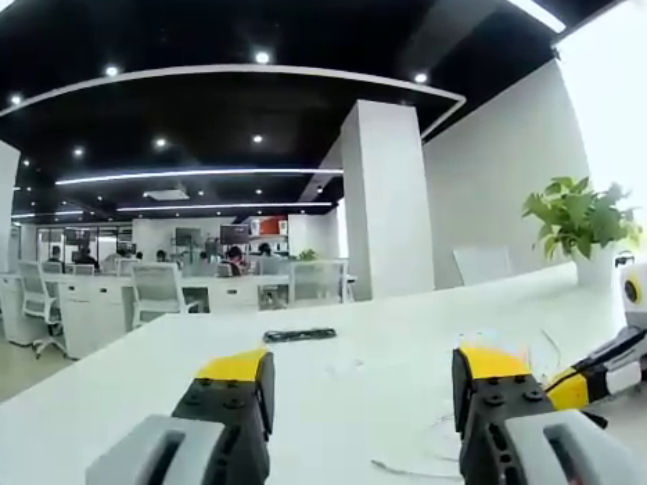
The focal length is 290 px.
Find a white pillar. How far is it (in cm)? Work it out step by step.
Pixel: (381, 153)
Edges: (347, 201), (426, 195)
Apparent span = √((426 − 347)² + (201 − 195)²) = 79 px
Real span ≈ 86.3 cm
Depth = focal length × real span ÷ apparent span = 290 × 86.3 ÷ 79 = 316.8 cm
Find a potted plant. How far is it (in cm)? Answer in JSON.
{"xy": [582, 218], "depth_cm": 64.9}
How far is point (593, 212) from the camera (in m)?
0.628
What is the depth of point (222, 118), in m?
3.243
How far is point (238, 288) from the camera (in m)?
2.109
